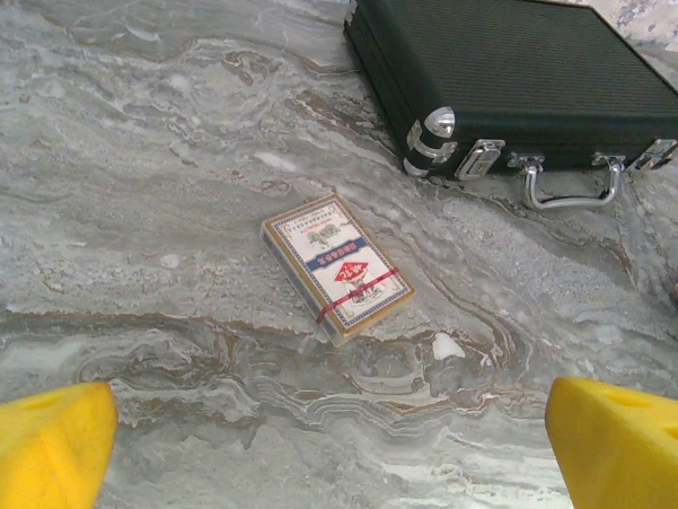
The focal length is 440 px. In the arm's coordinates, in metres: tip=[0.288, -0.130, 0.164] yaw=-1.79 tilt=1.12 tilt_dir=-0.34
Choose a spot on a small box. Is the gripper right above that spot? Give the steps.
Small box: at (336, 265)
Spot straight below the gripper: (250, 500)
Error right in the image ≈ 0.037 m
Error up in the image ≈ 0.125 m
Image right, in the arm's axes = (cos(yaw), sin(yaw)) = (cos(-1.79), sin(-1.79)) = (-0.217, -0.976)
Image up, in the arm's axes = (-sin(yaw), cos(yaw)) = (0.976, -0.217)
Move = error right × image right + error up × image up = 0.037 × (-0.217, -0.976) + 0.125 × (0.976, -0.217) = (0.114, -0.063) m
Goal = tip + move = (0.288, -0.130) + (0.114, -0.063) = (0.402, -0.193) m
Length of the move = √(0.114² + (-0.063)²) = 0.130 m
Lined up (within 0.02 m)? 0.130 ≥ 0.02, so no
